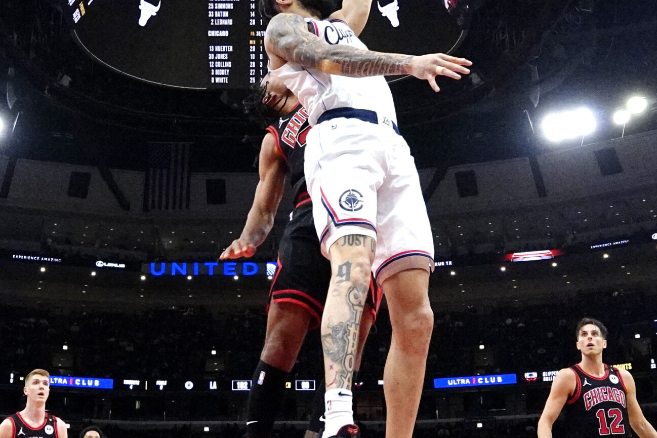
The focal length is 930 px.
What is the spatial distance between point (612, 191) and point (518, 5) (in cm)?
1674

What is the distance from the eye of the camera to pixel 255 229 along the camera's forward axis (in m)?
4.98

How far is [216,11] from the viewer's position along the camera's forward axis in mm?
15731

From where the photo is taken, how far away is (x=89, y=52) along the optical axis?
16.5 meters

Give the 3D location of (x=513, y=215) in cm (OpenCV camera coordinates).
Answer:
(675, -13, 3355)

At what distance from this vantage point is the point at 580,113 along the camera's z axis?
27.8 metres

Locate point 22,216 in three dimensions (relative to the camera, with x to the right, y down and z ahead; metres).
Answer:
(-10.67, -0.06, 33.03)

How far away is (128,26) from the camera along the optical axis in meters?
16.0

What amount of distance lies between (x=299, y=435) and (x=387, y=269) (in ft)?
100

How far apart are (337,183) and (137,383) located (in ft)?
99.7

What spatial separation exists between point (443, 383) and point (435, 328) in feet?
17.3

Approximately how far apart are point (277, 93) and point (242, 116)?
640 inches

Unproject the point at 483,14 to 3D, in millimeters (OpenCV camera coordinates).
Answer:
(2986, -3937, 17861)

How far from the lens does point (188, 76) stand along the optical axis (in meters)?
15.5

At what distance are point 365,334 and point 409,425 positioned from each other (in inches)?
17.2

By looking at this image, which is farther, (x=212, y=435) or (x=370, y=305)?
(x=212, y=435)

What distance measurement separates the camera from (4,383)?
3157cm

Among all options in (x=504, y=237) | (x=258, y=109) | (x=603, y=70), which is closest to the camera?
(x=258, y=109)

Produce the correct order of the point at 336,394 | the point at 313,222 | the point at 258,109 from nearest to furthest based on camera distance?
the point at 336,394 < the point at 313,222 < the point at 258,109

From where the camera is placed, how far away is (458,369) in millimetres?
33375

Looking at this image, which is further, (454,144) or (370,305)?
(454,144)

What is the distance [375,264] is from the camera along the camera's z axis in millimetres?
3983
